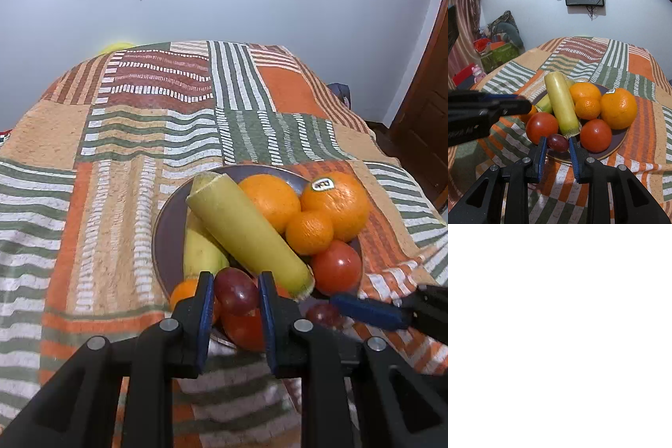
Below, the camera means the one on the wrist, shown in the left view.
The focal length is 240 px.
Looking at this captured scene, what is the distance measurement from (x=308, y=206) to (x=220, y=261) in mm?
91

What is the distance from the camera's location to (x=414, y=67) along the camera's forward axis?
1199 millimetres

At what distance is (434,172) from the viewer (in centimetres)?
136.7

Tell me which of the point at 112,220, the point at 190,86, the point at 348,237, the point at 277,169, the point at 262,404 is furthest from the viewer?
the point at 190,86

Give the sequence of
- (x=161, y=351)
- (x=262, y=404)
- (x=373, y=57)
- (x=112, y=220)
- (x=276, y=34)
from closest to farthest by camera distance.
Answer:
(x=161, y=351)
(x=262, y=404)
(x=112, y=220)
(x=276, y=34)
(x=373, y=57)

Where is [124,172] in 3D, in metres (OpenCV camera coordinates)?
(-0.119, -0.060, 0.267)

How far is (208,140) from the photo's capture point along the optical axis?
30.4cm

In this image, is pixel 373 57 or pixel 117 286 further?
pixel 373 57

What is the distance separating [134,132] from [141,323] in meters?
0.246

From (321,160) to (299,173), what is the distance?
57 millimetres

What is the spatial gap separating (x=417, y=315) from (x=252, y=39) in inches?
53.22

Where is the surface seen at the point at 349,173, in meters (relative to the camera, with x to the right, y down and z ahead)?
(0.175, -0.070, 0.303)

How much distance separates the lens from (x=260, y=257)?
16.6 centimetres

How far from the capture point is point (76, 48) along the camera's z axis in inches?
29.47

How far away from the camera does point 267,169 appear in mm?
265

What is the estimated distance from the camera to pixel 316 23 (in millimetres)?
952

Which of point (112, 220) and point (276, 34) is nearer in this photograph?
point (112, 220)

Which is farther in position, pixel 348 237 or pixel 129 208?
pixel 129 208

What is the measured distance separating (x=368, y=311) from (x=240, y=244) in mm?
97

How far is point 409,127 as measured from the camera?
59.01 inches

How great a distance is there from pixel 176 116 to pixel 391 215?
33.0cm

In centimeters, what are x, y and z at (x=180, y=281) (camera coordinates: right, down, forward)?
(-3.4, 4.4, 18.4)

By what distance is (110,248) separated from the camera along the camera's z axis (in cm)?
20.8
